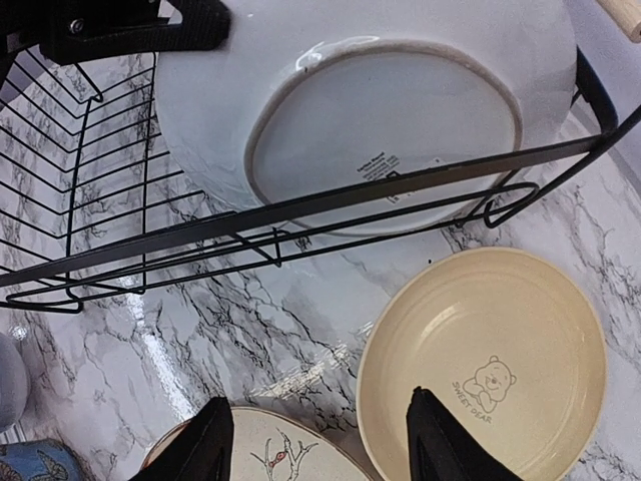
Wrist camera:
<question>Of the left or right border of the picture, which does the rack seen at (x=107, y=220) sit away from? Format: JSON</question>
<answer>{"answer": "right"}</answer>
<question>Stitching this image onto the left end of a panorama, would the pale yellow plate seen at (x=491, y=330) sit nearer the stitch line than the far edge? Format: JSON</question>
<answer>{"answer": "yes"}</answer>
